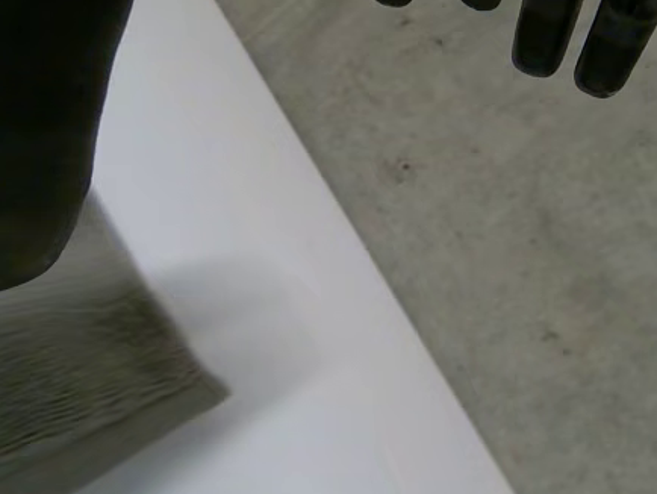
**Is it more than 90 cm from the camera to the point at <450, 314>? Write 1 for yes and 0 for no.**
0

**How far off is the point at <414, 167> from whoever took this picture, in centimeters?**
Relative to the camera, the point at <414, 167> sits at a depth of 55.7 cm.

**I'm wondering how far the point at <450, 314> is from the point at <414, 167>. [centimeters]**
distance from the point at <414, 167> to the point at <450, 314> is roughly 14.2 cm

**the depth at the point at <186, 299>, in centimeters?**
The point at <186, 299> is at a depth of 34.1 cm.

